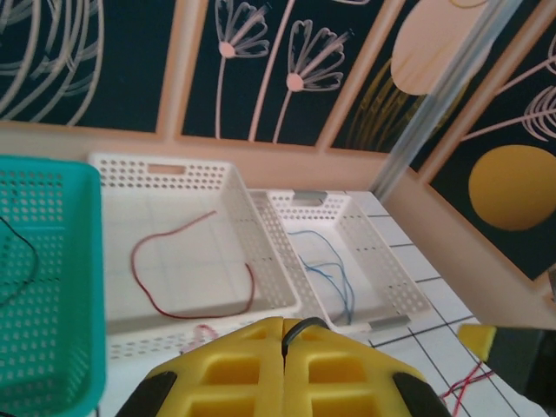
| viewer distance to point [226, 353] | 0.072 metres |
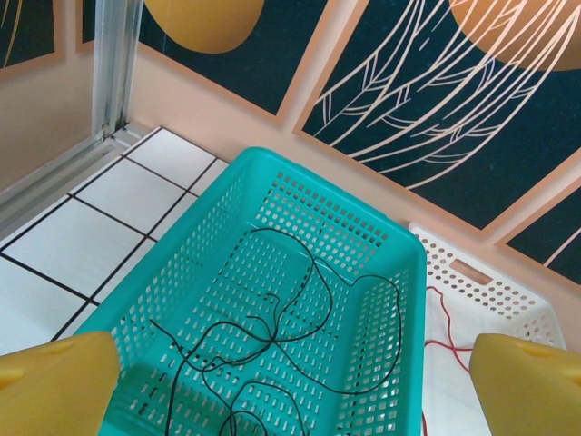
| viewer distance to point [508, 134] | 0.443 metres |
